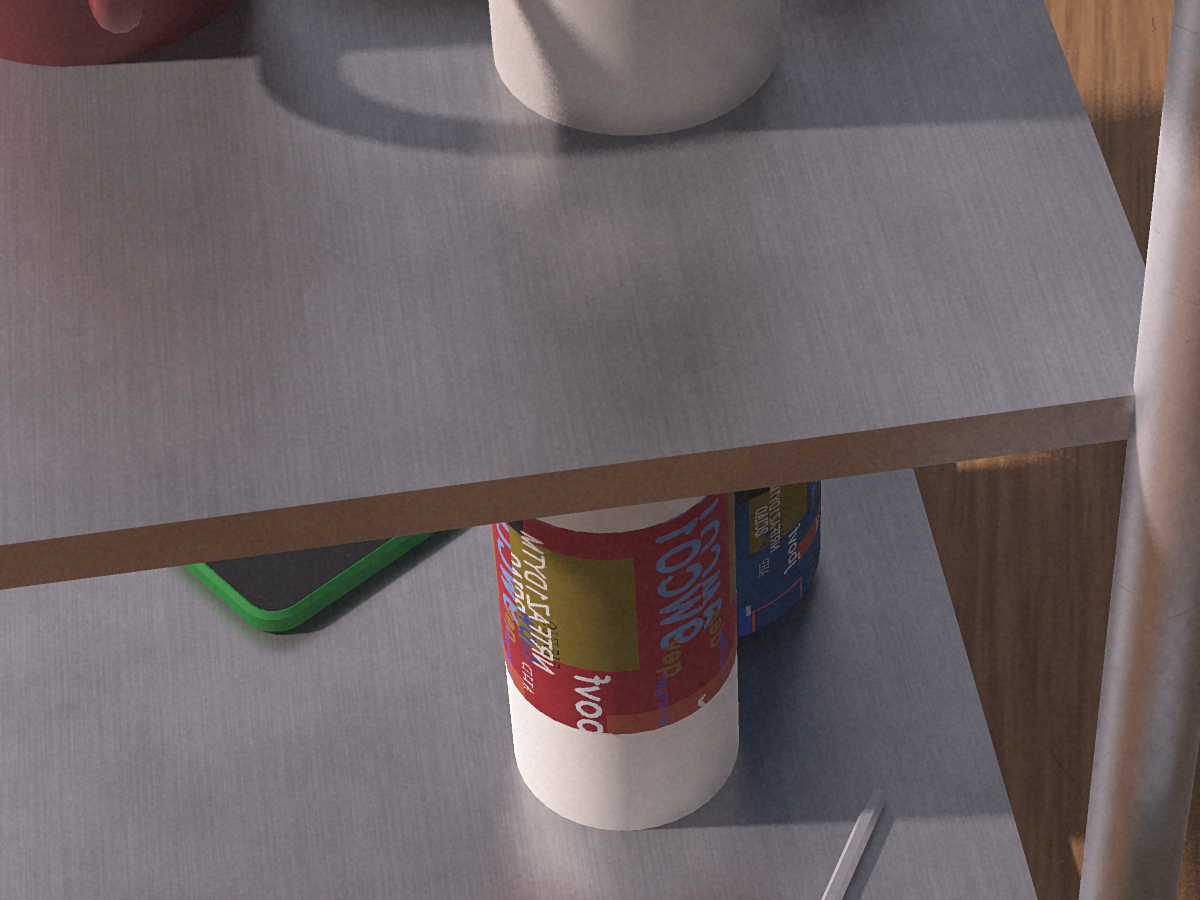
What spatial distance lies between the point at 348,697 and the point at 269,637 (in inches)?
1.26

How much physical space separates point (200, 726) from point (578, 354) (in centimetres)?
29.6

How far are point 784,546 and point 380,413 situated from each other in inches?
10.94

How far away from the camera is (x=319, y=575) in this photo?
35.09 inches

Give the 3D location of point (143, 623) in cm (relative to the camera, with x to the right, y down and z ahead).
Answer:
(-12.7, 4.8, 89.3)

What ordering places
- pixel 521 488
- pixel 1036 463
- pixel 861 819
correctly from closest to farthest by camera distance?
pixel 521 488, pixel 861 819, pixel 1036 463

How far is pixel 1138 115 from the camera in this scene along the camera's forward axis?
40.97 inches

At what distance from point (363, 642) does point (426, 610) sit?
0.02m

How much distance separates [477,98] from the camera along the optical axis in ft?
2.16

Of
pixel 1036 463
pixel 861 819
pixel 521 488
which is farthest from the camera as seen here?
pixel 1036 463

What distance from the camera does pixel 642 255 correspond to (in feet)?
2.04

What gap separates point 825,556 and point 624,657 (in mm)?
129

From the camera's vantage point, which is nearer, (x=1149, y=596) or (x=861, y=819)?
(x=1149, y=596)

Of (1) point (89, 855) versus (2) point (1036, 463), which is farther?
(2) point (1036, 463)

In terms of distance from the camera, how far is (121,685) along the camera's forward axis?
87.8cm

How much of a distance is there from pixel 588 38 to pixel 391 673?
0.946ft

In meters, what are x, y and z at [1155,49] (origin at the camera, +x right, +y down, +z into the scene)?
(0.184, -0.133, 1.063)

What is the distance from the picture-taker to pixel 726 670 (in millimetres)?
815

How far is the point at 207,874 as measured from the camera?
2.730 ft

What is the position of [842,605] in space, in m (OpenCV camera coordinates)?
(0.067, 0.043, 0.886)

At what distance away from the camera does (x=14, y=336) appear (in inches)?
24.22

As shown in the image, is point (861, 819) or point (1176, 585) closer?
point (1176, 585)

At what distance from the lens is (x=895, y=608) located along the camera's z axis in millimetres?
884
